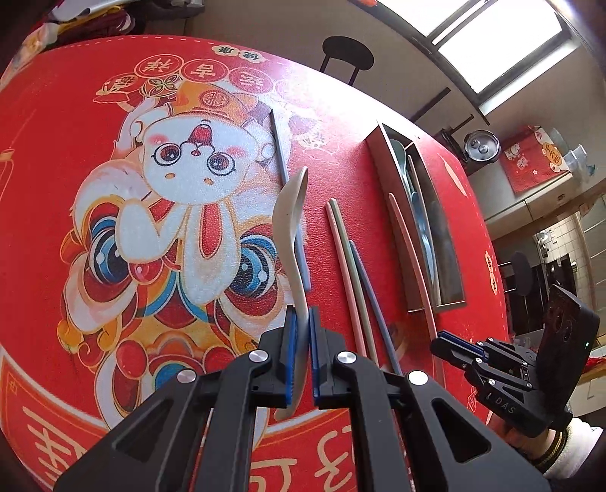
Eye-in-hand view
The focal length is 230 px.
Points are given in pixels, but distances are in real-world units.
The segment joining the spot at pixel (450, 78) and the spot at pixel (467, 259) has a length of 126.9 cm.
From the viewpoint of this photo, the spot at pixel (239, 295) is 16.9 cm away.
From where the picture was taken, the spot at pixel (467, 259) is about 38.0 cm away.
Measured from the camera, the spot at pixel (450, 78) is 86.1 cm away.
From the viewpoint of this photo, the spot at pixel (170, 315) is 14.0 cm away.
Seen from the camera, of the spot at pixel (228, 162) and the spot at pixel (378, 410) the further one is the spot at pixel (228, 162).
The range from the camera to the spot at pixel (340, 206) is 25.0 cm.
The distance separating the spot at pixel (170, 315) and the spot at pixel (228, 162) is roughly 14.6 cm.
